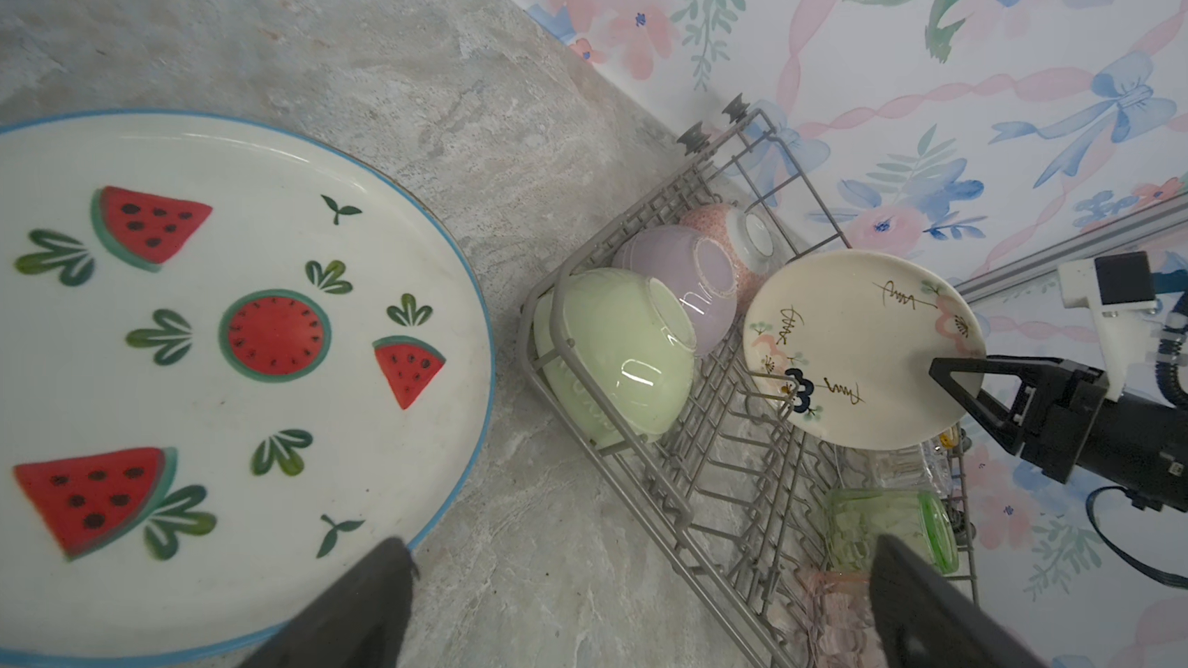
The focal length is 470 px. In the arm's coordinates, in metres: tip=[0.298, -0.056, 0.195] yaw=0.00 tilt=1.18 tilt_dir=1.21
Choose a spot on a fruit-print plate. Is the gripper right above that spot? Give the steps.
Fruit-print plate: pixel (235, 334)
Going straight down, the gripper lands at: (369, 601)
Offset right in the image ≈ -0.083 m
Offset up in the image ≈ 0.085 m
Image right, in the arm's axes = (cos(yaw), sin(yaw)) = (cos(0.00), sin(0.00)) = (1.000, 0.000)
Image up, in the arm's axes = (-sin(yaw), cos(yaw)) = (0.000, 1.000)
Move = offset right × image right + offset up × image up = -0.083 × (1.000, 0.000) + 0.085 × (0.000, 1.000) = (-0.083, 0.085) m
Target = tip + move = (0.298, -0.056) + (-0.083, 0.085) = (0.215, 0.029) m
Distance to move = √((-0.083)² + 0.085²) = 0.119 m
Lined up (within 0.02 m)? 0.119 ≥ 0.02, so no
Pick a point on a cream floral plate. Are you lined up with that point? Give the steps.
Cream floral plate: pixel (863, 348)
Going straight down, the gripper lands at: (369, 601)
Offset right in the image ≈ 0.344 m
Offset up in the image ≈ 0.187 m
Image right, in the arm's axes = (cos(yaw), sin(yaw)) = (cos(0.00), sin(0.00)) = (1.000, 0.000)
Image up, in the arm's axes = (-sin(yaw), cos(yaw)) = (0.000, 1.000)
Move = offset right × image right + offset up × image up = 0.344 × (1.000, 0.000) + 0.187 × (0.000, 1.000) = (0.344, 0.187) m
Target = tip + move = (0.298, -0.056) + (0.344, 0.187) = (0.642, 0.131) m
Distance to move = √(0.344² + 0.187²) = 0.392 m
Lined up (within 0.02 m)? 0.392 ≥ 0.02, so no
